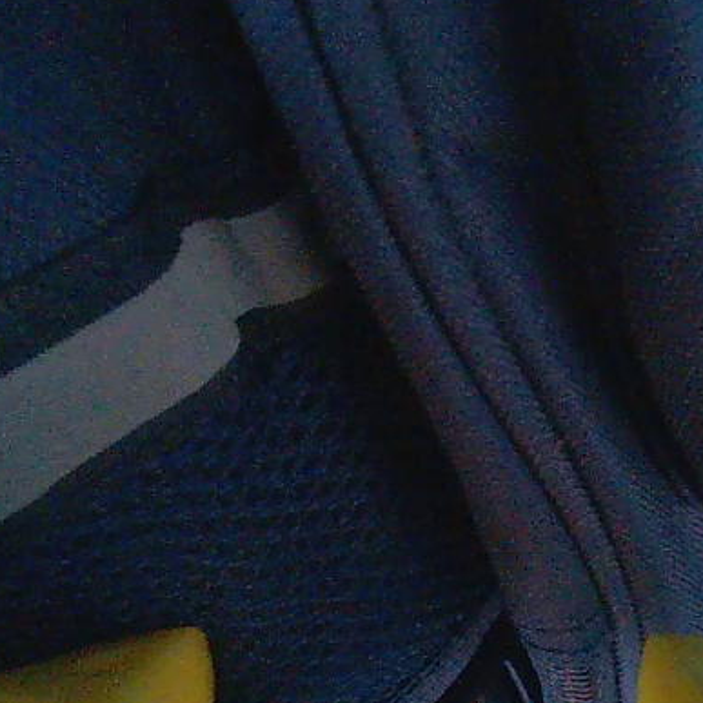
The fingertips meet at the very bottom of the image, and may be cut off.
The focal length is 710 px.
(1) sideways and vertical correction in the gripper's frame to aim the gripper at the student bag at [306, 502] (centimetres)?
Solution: Left 1.5 centimetres; up 2.3 centimetres
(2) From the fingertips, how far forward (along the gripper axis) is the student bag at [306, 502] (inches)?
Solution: 0.2 inches
